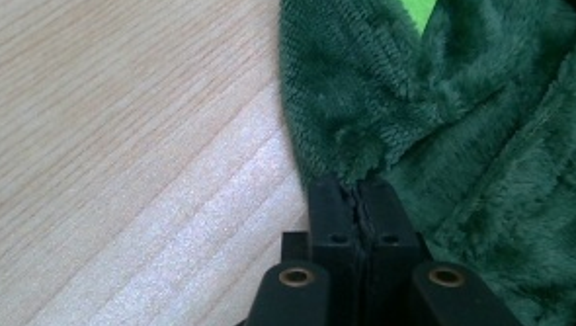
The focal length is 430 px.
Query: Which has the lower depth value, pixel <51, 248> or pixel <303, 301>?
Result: pixel <303, 301>
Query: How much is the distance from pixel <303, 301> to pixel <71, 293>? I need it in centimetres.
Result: 6.7
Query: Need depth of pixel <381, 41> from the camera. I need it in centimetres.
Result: 9.7
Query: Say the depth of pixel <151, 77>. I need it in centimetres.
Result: 12.0
